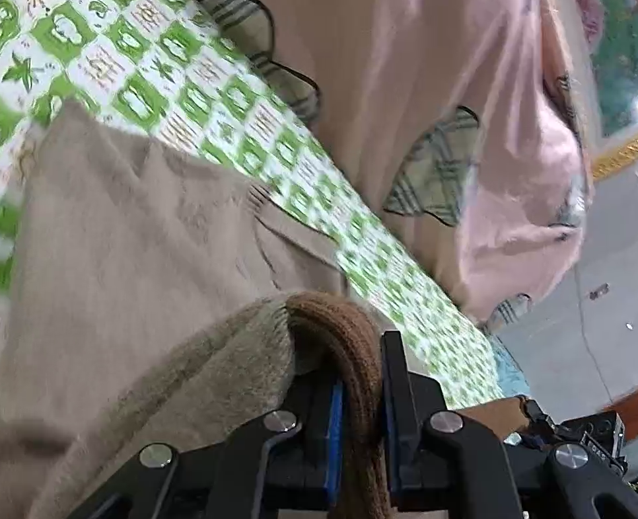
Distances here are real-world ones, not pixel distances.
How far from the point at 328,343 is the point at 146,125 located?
0.771 ft

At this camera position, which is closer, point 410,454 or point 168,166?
point 410,454

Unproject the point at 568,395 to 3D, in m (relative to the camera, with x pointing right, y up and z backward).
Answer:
(1.339, -0.769, -1.834)

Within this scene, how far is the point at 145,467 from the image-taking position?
69mm

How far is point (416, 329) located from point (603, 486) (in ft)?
1.769

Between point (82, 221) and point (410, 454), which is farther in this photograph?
point (82, 221)

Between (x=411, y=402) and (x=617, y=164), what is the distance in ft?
3.674

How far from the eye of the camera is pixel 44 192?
0.158 meters

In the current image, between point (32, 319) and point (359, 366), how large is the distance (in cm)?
14.4

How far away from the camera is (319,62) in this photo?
0.411 metres

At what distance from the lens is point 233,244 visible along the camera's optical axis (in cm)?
28.5

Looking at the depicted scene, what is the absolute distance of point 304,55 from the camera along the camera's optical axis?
1.324 ft

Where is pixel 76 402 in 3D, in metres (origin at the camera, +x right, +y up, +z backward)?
(-0.108, -0.064, -0.149)

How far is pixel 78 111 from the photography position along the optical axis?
18.8 cm

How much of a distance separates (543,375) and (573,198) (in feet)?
4.823

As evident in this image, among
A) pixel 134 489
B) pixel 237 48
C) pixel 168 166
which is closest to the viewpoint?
pixel 134 489

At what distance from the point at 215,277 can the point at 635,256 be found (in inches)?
70.28

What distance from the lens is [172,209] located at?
252 mm

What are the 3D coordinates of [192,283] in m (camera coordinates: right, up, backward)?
(-0.078, -0.015, -0.242)

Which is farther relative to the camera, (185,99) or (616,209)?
(616,209)

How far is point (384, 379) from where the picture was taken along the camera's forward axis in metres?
0.100

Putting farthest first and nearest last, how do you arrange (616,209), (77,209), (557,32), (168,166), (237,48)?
1. (616,209)
2. (557,32)
3. (237,48)
4. (168,166)
5. (77,209)

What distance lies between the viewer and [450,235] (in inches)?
26.55
